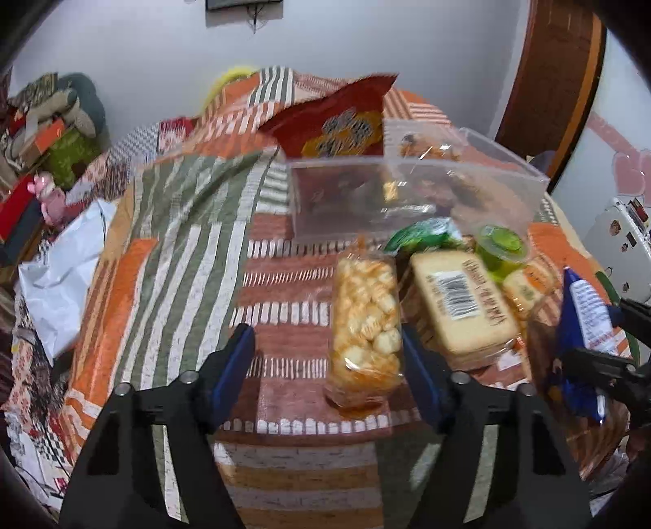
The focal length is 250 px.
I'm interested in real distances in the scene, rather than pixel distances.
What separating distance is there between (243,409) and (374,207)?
159mm

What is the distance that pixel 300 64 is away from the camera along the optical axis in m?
1.095

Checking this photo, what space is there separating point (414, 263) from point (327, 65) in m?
1.524

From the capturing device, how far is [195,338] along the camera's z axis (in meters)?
0.145

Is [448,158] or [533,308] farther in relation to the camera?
[448,158]

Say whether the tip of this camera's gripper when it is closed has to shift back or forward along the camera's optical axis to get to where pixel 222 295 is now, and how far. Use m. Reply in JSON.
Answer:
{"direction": "forward", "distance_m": 0.044}

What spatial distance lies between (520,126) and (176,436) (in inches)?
94.69

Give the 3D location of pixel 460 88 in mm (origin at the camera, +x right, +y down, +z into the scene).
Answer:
(1034, -1340, 1365)

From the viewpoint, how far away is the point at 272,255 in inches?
7.99

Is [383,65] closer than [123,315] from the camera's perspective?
No

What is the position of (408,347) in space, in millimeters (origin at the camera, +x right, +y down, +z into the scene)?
(34, 35, 97)

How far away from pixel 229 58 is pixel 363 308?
1504 millimetres

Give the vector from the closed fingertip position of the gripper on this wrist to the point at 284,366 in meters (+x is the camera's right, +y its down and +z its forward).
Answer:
(-0.024, 0.025, 0.004)

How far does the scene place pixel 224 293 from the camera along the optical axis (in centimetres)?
17.6

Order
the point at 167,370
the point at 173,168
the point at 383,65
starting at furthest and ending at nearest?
the point at 383,65 > the point at 173,168 > the point at 167,370

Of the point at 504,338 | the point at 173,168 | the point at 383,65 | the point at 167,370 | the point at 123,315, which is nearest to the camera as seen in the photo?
the point at 504,338

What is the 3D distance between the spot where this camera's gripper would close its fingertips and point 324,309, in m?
0.032

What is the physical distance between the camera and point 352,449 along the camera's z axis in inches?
3.93

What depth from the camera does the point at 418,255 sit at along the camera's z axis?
150 millimetres

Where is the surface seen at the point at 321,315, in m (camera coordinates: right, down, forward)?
(-0.003, 0.034, 0.159)

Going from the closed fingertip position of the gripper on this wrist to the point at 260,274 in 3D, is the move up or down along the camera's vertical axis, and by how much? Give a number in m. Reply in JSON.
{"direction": "up", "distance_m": 0.025}

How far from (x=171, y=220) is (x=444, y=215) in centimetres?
25.5

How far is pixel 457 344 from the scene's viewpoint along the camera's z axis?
10.7cm

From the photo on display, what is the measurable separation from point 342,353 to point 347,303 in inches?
1.01

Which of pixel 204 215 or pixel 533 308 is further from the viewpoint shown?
pixel 204 215

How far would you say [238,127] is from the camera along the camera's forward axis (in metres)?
0.403

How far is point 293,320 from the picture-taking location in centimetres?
15.7
